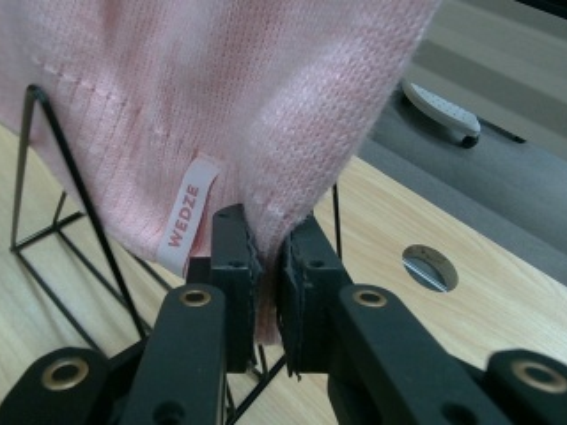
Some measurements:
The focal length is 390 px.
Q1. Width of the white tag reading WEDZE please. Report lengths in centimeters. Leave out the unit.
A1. 1.1

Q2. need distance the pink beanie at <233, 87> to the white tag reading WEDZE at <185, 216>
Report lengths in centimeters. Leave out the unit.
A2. 4.6

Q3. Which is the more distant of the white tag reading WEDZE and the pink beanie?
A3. white tag reading WEDZE

